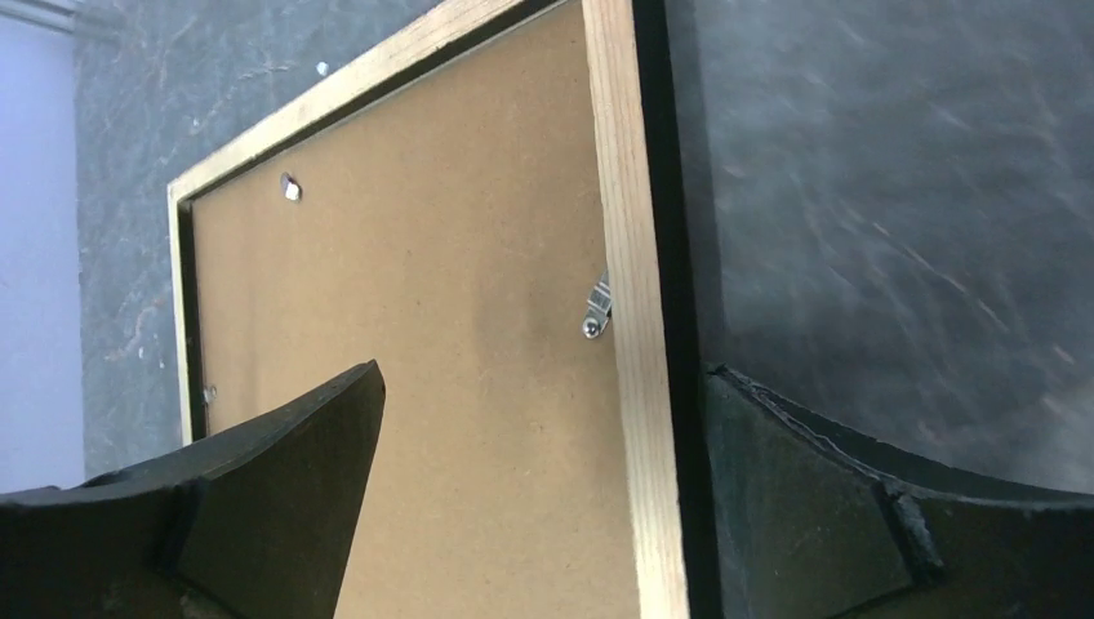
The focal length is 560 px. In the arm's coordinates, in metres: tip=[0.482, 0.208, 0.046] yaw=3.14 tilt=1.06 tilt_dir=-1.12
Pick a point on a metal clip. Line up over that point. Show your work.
Metal clip: at (597, 315)
Going straight down, the gripper lands at: (595, 367)
Gap right in the picture ≈ 0.002 m
Gap up in the picture ≈ 0.016 m
Picture right, in the arm's axes = (cos(yaw), sin(yaw)) = (cos(3.14), sin(3.14)) = (-1.000, 0.002)
Picture up, in the arm's axes = (-sin(yaw), cos(yaw)) = (-0.002, -1.000)
Move = gap right × picture right + gap up × picture up = 0.002 × (-1.000, 0.002) + 0.016 × (-0.002, -1.000) = (-0.002, -0.016) m
New position = tip + move = (0.482, 0.208) + (-0.002, -0.016) = (0.480, 0.192) m
Length of the move = √((-0.002)² + (-0.016)²) = 0.016 m
Lined up to begin with (within 0.02 m)? 0.016 < 0.02, so yes
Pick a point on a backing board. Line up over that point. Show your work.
Backing board: at (427, 267)
Going straight down, the gripper lands at: (595, 367)
Gap right in the picture ≈ -0.077 m
Gap up in the picture ≈ 0.035 m
Picture right, in the arm's axes = (cos(yaw), sin(yaw)) = (cos(3.14), sin(3.14)) = (-1.000, 0.002)
Picture up, in the arm's axes = (-sin(yaw), cos(yaw)) = (-0.002, -1.000)
Move = gap right × picture right + gap up × picture up = -0.077 × (-1.000, 0.002) + 0.035 × (-0.002, -1.000) = (0.077, -0.035) m
New position = tip + move = (0.482, 0.208) + (0.077, -0.035) = (0.559, 0.173) m
Length of the move = √(0.077² + (-0.035)²) = 0.085 m
Lined up to begin with (within 0.02 m)? 0.085 ≥ 0.02, so no
